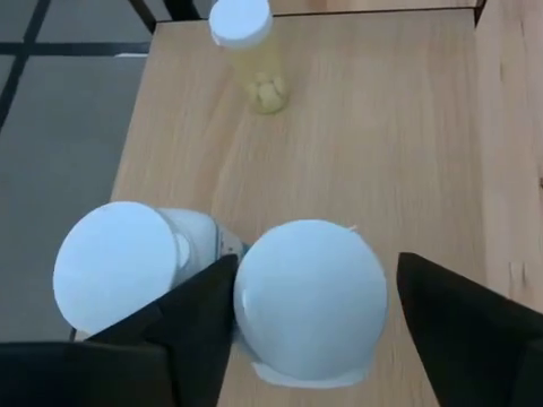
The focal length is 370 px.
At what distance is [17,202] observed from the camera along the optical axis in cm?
132.8

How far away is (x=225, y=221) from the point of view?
0.191 meters

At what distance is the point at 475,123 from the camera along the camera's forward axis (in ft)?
0.597

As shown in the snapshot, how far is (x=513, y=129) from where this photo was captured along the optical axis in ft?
1.062

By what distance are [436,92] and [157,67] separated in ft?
0.548

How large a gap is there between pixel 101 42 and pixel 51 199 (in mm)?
664

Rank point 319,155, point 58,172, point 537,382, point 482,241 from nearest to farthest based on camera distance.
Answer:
point 537,382
point 482,241
point 319,155
point 58,172

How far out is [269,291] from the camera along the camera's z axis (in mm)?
88

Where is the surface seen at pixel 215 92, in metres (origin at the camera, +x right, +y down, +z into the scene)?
(-0.033, -0.066, 0.219)

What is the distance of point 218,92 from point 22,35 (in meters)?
1.866

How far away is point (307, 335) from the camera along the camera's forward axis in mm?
85

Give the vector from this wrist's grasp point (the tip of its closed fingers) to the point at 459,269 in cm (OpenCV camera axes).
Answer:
(7.1, 1.0, 5.3)

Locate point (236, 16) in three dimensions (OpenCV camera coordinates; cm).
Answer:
(-1.4, -7.8, 15.4)

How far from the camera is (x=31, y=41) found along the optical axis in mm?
1590

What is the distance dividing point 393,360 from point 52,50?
5.983 feet

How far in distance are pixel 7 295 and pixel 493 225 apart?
1428 mm

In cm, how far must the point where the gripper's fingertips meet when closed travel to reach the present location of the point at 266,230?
7.9

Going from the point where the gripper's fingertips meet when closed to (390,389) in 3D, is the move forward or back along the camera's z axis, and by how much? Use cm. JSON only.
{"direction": "forward", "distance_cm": 4.3}

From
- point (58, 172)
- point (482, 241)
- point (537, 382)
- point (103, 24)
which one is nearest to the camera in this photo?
point (537, 382)

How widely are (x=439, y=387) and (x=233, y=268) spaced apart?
0.185 ft

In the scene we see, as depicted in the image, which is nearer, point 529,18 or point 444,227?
point 444,227

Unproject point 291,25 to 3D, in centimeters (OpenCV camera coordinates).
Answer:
(1.2, -10.9, 22.4)

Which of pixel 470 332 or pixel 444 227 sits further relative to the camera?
pixel 444 227

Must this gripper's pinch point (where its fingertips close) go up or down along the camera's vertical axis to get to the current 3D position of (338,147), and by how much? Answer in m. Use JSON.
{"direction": "up", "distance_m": 0.050}

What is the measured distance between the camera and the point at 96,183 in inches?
50.49

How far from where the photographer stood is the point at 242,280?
3.55 inches

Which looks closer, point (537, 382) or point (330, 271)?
point (537, 382)
